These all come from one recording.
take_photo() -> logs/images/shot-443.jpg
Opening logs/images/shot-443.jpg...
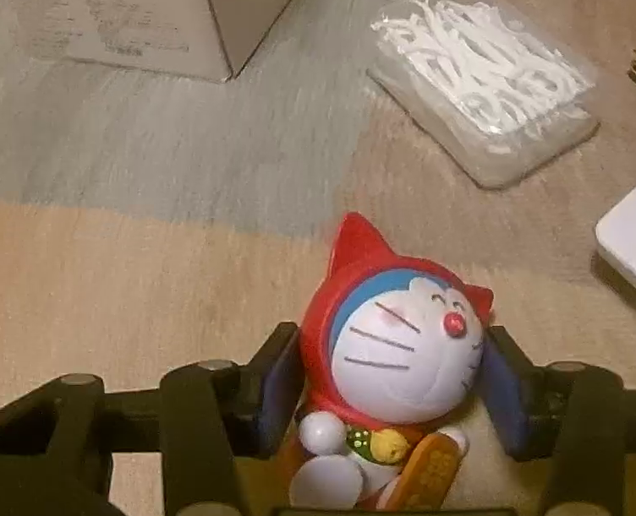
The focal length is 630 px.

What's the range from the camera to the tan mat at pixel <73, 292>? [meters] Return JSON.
{"estimate_m": 0.210}
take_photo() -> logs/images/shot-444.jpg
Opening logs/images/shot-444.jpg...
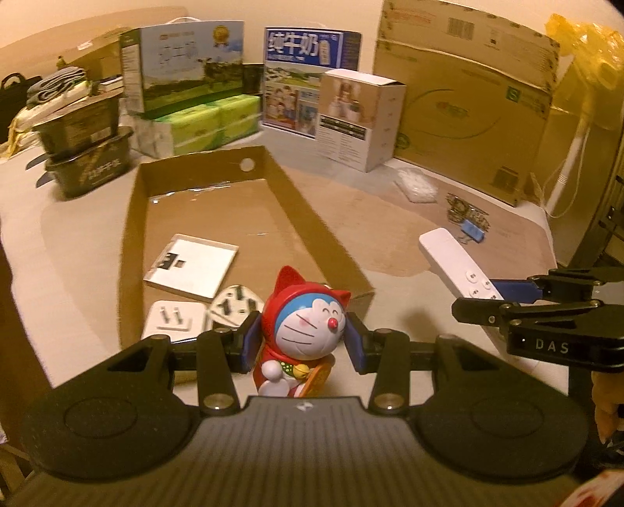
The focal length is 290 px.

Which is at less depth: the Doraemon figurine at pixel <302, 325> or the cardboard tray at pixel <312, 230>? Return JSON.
{"estimate": "Doraemon figurine"}
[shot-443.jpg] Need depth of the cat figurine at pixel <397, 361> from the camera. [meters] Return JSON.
{"estimate_m": 0.132}
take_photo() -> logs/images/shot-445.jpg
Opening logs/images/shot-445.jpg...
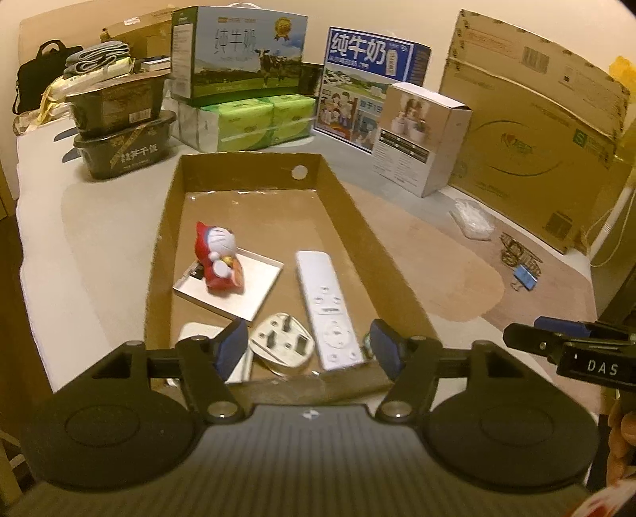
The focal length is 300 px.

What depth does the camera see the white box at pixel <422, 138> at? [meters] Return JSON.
{"estimate_m": 0.466}
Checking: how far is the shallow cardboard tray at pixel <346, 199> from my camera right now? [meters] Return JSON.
{"estimate_m": 0.363}
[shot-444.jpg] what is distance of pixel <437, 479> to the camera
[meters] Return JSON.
{"estimate_m": 0.035}
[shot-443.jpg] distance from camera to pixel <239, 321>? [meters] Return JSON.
{"estimate_m": 0.195}
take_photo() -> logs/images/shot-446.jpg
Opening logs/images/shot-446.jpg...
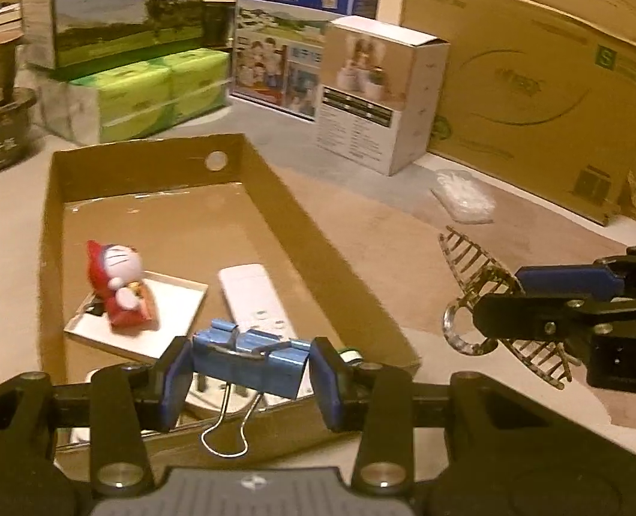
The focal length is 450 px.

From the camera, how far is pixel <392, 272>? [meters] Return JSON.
{"estimate_m": 0.427}
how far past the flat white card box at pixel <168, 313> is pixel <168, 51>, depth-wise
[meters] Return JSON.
{"estimate_m": 0.277}
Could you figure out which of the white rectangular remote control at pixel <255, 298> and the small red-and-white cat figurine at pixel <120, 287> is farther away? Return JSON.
{"estimate": "white rectangular remote control"}
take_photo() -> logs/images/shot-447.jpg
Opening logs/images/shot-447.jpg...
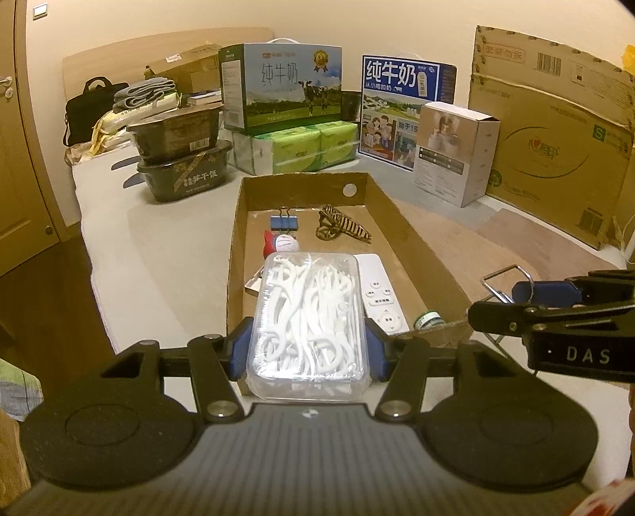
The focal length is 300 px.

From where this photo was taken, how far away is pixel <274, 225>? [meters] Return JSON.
{"estimate_m": 0.440}
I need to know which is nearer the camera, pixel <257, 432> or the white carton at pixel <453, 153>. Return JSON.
{"estimate": "pixel <257, 432>"}
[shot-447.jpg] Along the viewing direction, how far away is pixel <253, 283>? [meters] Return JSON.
{"estimate_m": 0.344}
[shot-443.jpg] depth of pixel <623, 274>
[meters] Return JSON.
{"estimate_m": 0.169}
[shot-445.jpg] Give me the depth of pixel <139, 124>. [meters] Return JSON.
{"estimate_m": 0.429}
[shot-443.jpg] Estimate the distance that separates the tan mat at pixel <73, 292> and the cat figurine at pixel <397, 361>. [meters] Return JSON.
{"estimate_m": 0.129}
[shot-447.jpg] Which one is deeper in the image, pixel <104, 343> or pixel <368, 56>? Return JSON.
{"estimate": "pixel <104, 343>"}
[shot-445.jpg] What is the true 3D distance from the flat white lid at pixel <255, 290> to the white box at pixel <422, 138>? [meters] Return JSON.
{"estimate_m": 0.384}
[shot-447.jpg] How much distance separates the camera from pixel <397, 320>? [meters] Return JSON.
{"estimate_m": 0.287}
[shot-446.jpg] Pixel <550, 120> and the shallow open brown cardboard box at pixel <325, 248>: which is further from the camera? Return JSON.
{"estimate": "pixel <550, 120>"}
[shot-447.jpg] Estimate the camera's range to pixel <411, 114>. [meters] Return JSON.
{"estimate_m": 0.610}
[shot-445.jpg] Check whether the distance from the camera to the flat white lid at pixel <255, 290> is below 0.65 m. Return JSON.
{"estimate": true}
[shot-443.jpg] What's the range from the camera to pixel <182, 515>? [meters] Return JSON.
{"estimate_m": 0.066}
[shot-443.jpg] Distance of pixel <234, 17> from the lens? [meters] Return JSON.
{"estimate_m": 0.245}
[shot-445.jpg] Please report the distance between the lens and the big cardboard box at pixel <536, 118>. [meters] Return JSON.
{"estimate_m": 0.398}
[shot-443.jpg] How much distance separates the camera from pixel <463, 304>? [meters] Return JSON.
{"estimate_m": 0.140}
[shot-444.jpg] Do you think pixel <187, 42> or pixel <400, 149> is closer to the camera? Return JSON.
{"estimate": "pixel <187, 42>"}
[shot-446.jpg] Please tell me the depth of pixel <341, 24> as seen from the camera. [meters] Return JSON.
{"estimate_m": 0.526}
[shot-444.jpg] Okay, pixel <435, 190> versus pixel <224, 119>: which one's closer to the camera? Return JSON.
{"estimate": "pixel <435, 190>"}
